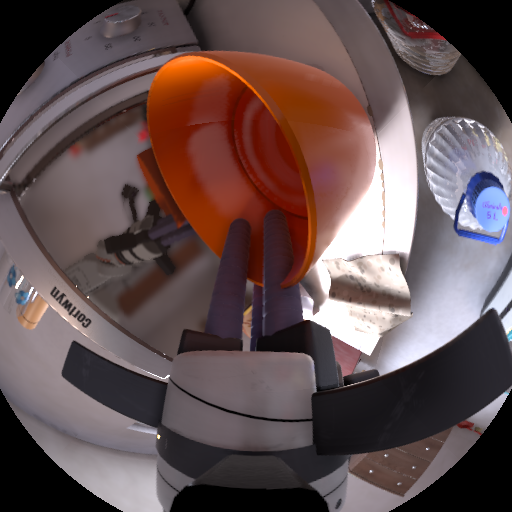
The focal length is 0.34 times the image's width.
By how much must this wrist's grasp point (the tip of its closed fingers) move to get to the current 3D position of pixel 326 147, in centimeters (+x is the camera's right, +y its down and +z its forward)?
(1.1, 0.0, -10.9)

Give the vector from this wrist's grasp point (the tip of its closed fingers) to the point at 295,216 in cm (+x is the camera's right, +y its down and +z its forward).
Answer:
(2.7, -0.8, -0.8)

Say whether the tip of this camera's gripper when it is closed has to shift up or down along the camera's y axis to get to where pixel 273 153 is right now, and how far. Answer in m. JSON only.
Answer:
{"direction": "up", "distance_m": 0.066}

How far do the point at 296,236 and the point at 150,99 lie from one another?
0.380 ft

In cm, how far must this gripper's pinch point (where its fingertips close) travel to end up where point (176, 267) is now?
8.9

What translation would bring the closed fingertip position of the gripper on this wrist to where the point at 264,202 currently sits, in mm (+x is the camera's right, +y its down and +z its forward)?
(4, -22, 2)

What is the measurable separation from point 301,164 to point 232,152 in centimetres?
12.4

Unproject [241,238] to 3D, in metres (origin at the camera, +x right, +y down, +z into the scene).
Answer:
(-0.009, -0.011, 0.110)

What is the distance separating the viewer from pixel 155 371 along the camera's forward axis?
6.69 inches

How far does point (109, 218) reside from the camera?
0.335ft

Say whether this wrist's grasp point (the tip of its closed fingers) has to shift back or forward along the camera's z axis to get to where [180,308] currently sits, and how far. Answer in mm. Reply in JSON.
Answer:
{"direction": "forward", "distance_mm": 33}

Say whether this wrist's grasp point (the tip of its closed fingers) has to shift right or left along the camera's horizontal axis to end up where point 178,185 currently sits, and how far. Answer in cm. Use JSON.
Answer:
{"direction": "left", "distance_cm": 5.9}

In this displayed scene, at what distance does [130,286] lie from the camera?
12.9cm

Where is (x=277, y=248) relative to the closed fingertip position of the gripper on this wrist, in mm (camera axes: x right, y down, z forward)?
(7, 19, -50)

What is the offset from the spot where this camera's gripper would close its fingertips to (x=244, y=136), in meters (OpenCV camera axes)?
(-0.013, -0.077, -0.018)

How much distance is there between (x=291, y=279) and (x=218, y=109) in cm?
11.8

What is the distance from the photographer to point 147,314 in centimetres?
14.7

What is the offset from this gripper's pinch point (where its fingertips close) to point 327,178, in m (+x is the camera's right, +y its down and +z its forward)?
(0.012, 0.007, -0.107)

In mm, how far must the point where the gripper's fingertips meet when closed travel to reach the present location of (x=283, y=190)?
40

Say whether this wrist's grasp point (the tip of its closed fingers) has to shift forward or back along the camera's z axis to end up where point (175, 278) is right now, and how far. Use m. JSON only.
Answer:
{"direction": "forward", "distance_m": 0.020}
